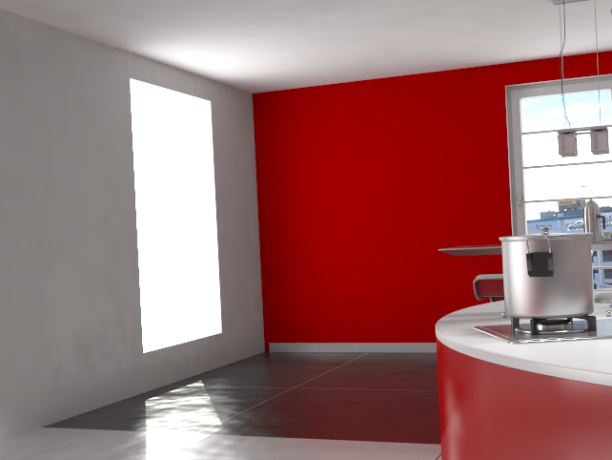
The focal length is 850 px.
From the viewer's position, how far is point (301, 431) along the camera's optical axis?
4847mm

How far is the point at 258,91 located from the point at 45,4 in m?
3.45

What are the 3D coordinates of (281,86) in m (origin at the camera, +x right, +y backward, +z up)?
(-0.24, -8.22, 1.39)

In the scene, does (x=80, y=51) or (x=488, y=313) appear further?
(x=80, y=51)

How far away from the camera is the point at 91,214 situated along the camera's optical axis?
5.94 meters

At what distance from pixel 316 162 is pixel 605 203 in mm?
2715

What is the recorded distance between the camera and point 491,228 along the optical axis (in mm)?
7653

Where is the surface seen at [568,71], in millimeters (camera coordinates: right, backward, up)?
(2298, -7399, 1388)

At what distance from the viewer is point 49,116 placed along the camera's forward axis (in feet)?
18.3

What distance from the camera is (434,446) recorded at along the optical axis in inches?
172

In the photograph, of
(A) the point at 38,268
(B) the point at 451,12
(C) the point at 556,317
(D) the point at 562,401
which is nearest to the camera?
(D) the point at 562,401

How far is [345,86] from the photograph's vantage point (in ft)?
26.8

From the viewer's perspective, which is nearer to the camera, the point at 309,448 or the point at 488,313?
the point at 488,313

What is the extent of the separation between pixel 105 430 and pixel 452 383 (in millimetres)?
3843

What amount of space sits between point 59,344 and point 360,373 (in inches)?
97.0

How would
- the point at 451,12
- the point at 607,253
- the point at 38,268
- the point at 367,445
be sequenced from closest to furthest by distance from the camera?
the point at 367,445 → the point at 38,268 → the point at 451,12 → the point at 607,253

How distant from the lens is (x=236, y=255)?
802 centimetres

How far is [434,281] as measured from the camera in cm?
785

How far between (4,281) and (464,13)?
11.5 ft

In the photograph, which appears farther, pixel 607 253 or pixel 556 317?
pixel 607 253

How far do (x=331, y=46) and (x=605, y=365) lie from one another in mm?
5567

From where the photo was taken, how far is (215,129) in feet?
25.5

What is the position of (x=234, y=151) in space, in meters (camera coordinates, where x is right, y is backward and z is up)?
(-0.68, -8.10, 0.75)
